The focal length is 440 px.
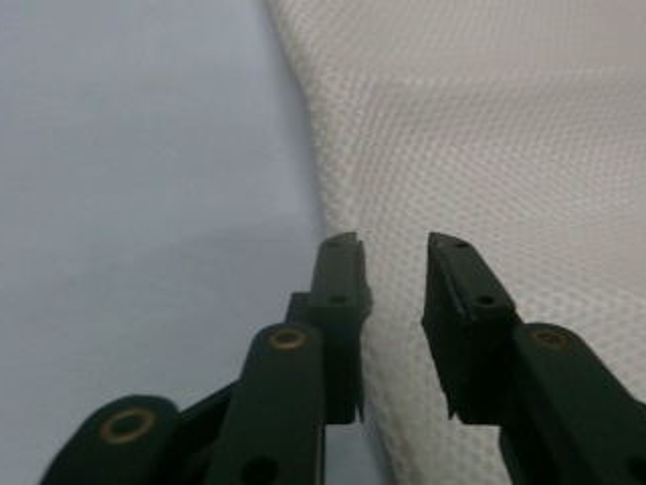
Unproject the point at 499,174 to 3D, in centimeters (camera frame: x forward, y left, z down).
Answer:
(16.4, -6.8, -2.6)

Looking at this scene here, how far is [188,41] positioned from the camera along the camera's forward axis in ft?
0.572

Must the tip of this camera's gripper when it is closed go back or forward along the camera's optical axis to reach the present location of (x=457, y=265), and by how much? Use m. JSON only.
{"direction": "back", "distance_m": 0.028}

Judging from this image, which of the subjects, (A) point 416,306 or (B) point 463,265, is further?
(A) point 416,306

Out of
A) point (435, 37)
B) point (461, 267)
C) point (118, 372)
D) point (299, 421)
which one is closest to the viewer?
point (299, 421)

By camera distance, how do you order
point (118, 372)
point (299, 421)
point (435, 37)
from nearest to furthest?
point (299, 421), point (118, 372), point (435, 37)

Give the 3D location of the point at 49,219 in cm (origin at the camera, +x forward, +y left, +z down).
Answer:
(13.8, 8.3, -0.7)

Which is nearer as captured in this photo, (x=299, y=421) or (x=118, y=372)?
(x=299, y=421)

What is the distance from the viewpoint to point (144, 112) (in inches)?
6.24

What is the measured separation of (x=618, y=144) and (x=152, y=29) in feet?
0.650

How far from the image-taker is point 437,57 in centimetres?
18.2

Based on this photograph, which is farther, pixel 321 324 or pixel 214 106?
pixel 214 106

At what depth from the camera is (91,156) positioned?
14.8cm

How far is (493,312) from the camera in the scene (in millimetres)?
71

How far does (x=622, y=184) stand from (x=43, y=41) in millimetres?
229

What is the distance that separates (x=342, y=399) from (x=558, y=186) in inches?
5.43

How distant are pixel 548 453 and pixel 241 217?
119mm

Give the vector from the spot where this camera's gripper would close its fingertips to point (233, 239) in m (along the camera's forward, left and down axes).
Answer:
(0.037, 0.047, -0.009)

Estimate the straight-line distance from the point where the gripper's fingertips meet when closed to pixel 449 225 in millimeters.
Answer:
48

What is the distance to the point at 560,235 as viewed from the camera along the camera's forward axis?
0.521 feet

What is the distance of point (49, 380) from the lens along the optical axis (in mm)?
123

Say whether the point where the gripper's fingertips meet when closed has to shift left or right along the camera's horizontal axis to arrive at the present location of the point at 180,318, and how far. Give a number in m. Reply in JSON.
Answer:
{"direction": "left", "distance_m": 0.060}

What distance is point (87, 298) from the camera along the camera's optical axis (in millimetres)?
133

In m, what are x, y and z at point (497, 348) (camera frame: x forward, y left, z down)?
(0.072, -0.029, 0.018)

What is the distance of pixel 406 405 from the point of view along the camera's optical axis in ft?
0.362

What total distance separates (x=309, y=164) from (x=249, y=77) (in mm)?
44

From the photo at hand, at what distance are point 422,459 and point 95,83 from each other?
0.521 ft
